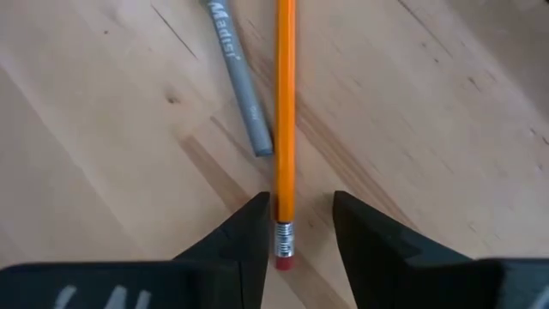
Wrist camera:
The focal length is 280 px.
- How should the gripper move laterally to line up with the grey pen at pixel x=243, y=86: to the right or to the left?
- Left.
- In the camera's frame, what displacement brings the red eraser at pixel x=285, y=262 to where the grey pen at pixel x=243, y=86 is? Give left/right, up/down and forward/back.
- 1.6 centimeters to the left, then 6.9 centimeters up, then 0.0 centimeters forward.
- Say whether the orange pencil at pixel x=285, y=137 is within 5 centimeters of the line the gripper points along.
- Yes.
